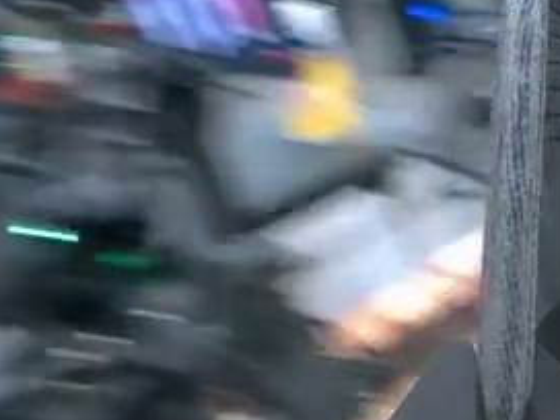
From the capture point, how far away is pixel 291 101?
116.7cm

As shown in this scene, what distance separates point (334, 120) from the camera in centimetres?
117.4

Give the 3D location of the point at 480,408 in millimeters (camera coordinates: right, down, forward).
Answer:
(24, 24, 76)

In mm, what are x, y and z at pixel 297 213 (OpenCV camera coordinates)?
(32, 6, 1057)

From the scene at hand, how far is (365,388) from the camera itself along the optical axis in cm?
75.0

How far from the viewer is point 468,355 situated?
9.4 centimetres

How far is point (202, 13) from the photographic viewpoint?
1182mm

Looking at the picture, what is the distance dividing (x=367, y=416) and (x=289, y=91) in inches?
24.11

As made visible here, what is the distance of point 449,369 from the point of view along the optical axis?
87 mm

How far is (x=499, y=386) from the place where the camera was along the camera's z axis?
0.08 metres

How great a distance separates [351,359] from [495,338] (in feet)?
2.46

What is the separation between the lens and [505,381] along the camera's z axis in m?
0.08

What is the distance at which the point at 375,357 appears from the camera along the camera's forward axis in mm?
802

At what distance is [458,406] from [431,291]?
838mm

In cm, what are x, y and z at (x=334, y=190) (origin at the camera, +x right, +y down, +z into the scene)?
(9.1, -3.0, 107.0)
